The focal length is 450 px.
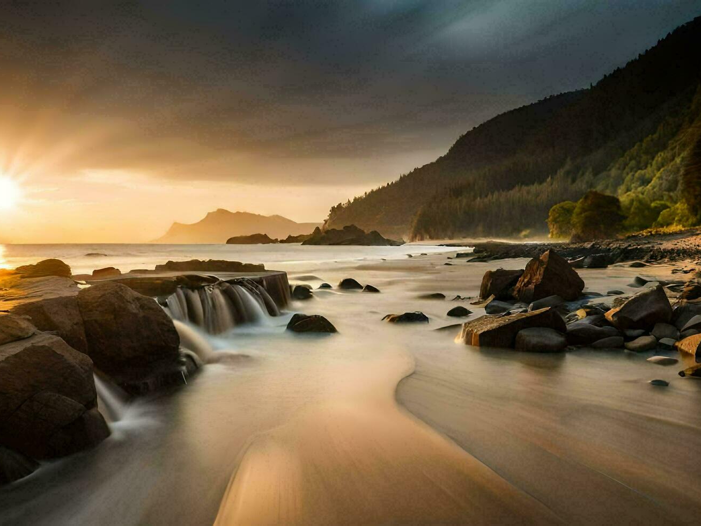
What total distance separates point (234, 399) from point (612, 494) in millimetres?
4607

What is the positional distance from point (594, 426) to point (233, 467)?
3.64 metres

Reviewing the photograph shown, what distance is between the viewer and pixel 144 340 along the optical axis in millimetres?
6775

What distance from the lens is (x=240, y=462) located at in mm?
4202

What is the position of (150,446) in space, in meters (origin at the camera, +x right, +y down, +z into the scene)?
(-2.07, 1.91, 4.67)

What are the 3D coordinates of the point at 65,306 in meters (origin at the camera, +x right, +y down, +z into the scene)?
(-3.84, 0.59, 6.07)

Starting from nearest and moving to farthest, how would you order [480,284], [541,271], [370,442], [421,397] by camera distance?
[370,442]
[421,397]
[541,271]
[480,284]

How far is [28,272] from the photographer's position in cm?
1139

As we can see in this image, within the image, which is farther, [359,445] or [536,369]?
[536,369]

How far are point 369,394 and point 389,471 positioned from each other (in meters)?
2.33

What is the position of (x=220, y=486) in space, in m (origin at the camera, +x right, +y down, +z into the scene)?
(-1.09, 1.88, 3.77)

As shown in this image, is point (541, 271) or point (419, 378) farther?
point (541, 271)

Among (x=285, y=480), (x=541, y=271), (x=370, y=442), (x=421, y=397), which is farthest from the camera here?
(x=541, y=271)

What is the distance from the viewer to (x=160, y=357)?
281 inches

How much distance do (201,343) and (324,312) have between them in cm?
601

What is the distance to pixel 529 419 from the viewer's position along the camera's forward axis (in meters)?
4.88

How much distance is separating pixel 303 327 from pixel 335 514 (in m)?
7.84

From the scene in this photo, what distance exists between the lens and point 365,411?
540 cm

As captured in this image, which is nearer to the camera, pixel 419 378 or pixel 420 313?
pixel 419 378

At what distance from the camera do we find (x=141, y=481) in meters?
3.93

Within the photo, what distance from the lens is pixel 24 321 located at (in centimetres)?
483

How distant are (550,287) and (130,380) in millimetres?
10047

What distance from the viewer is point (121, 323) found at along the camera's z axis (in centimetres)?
660
